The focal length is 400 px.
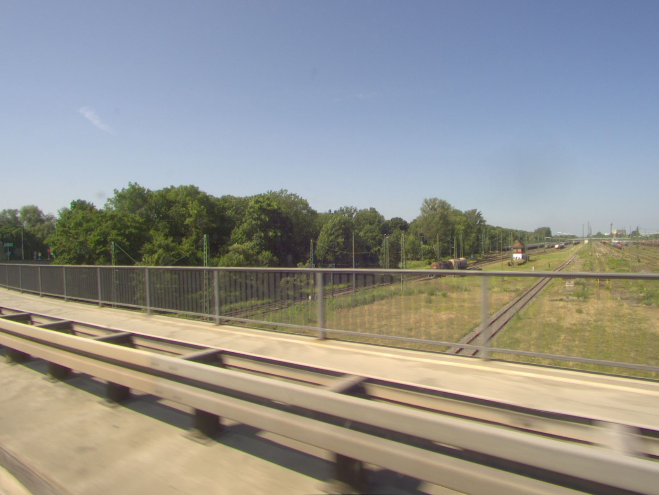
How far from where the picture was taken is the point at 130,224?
7706 cm

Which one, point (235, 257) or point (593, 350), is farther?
point (235, 257)

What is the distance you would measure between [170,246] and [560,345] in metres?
66.2

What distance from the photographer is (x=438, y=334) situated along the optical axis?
4252 cm

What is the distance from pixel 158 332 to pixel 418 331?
131 ft

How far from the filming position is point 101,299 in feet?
33.5

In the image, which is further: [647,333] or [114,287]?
[647,333]

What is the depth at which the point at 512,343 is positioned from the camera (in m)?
37.9

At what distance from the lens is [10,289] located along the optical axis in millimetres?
15849

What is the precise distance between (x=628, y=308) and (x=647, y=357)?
2767 centimetres

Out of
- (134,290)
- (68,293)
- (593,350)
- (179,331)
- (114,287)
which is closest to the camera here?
(179,331)

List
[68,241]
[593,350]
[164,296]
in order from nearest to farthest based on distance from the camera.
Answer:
[164,296] → [593,350] → [68,241]

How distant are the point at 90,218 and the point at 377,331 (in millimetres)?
57876

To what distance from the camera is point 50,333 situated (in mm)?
3924

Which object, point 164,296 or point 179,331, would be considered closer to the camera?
point 179,331

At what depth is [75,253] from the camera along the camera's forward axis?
2577 inches

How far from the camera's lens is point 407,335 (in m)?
42.7

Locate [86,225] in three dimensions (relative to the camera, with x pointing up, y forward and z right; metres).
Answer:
(3.62, 72.83, -42.15)

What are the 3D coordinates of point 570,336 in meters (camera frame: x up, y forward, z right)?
(-8.72, 39.67, 24.48)

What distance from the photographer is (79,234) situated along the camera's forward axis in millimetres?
71979

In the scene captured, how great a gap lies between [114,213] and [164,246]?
10.4 metres

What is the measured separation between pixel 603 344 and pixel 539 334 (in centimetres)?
565

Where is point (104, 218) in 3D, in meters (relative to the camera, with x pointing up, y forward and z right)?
(4.96, 75.86, -40.77)
